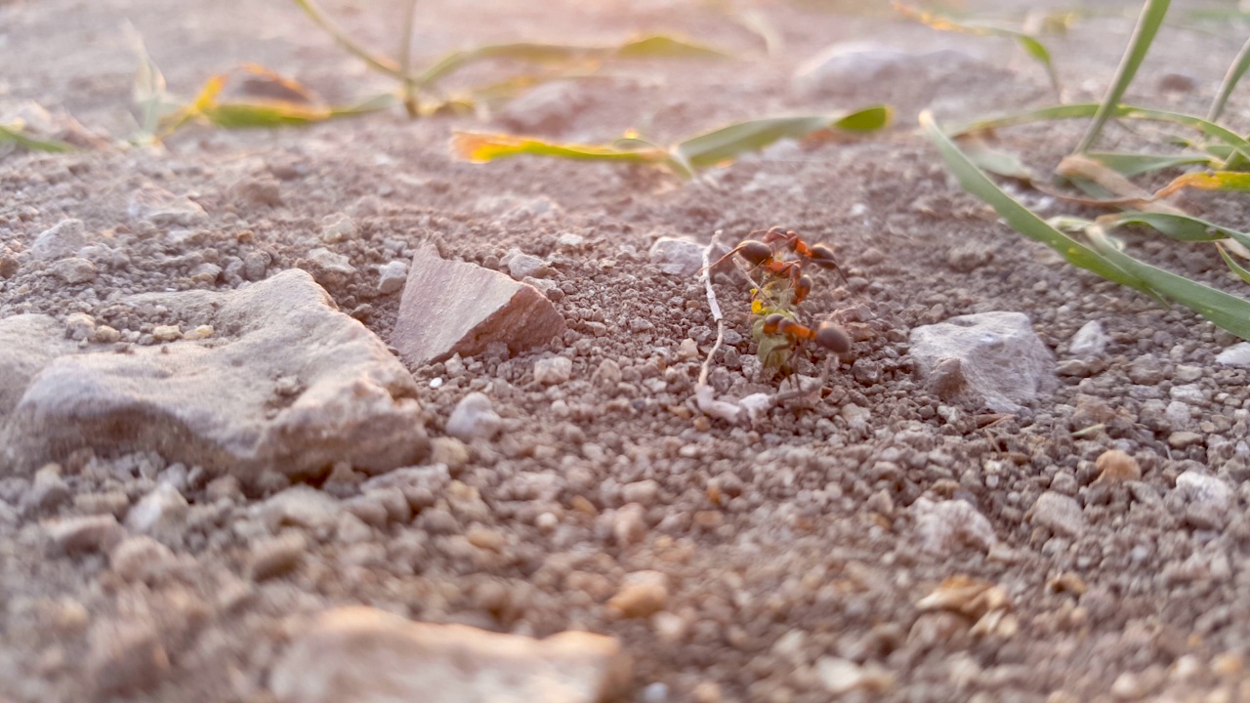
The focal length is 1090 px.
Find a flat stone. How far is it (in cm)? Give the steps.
Location: (468, 311)
Edge pixels: (398, 310), (562, 318)
Apparent size = √((562 - 398)² + (318 - 310)²) = 164 px
Physical size ≈ 1.3 cm
Depth = focal length × physical size / apparent size = 1090 × 1.3 / 164 = 8.6 cm
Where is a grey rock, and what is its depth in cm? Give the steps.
Location: (442, 664)
Edge pixels: (280, 659), (630, 670)
Apparent size = √((630 - 280)² + (670 - 659)²) = 350 px
Physical size ≈ 1.9 cm
Depth = focal length × physical size / apparent size = 1090 × 1.9 / 350 = 5.9 cm
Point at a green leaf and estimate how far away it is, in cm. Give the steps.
Location: (1022, 213)
Edge pixels: (920, 125), (1155, 295)
Apparent size = √((1155 - 920)² + (295 - 125)²) = 290 px
Physical size ≈ 2.7 cm
Depth = focal length × physical size / apparent size = 1090 × 2.7 / 290 = 10.1 cm
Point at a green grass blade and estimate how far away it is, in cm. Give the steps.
Location: (565, 56)
Edge pixels: (415, 78), (728, 56)
Apparent size = √((728 - 415)² + (78 - 56)²) = 314 px
Physical size ≈ 4.5 cm
Depth = focal length × physical size / apparent size = 1090 × 4.5 / 314 = 15.6 cm
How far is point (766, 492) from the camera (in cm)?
7.7
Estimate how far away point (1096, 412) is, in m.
0.09
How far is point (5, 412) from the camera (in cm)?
7.7
